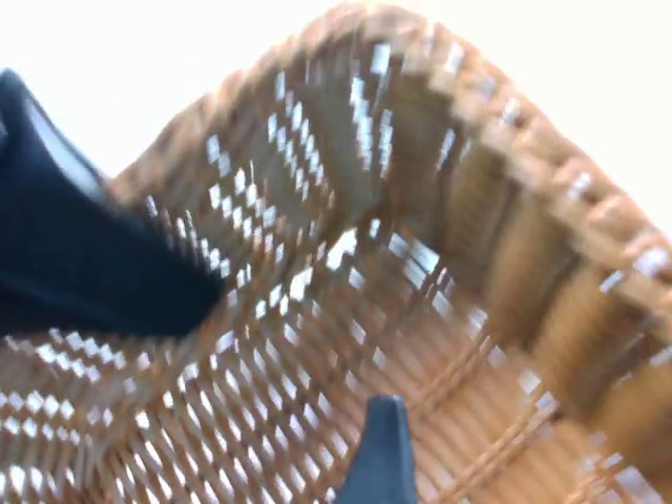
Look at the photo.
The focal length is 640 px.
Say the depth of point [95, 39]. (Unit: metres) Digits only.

0.462

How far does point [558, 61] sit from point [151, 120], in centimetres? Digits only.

26.6

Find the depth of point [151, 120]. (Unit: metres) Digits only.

0.432

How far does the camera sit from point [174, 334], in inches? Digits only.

8.3

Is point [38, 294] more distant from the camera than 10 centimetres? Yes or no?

Yes.

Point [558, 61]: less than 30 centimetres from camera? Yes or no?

No.

